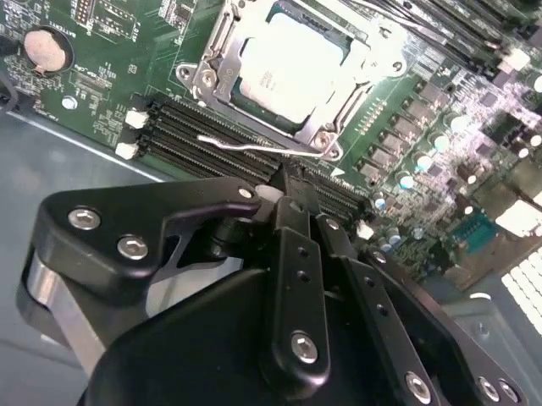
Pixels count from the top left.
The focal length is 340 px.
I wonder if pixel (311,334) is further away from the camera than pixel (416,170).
no

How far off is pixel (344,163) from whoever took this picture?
200 millimeters

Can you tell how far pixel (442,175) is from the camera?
202 millimeters

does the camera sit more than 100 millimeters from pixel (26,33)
yes

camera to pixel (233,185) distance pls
110 millimeters

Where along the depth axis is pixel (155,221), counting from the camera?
79 millimeters

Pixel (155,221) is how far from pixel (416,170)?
168 millimeters

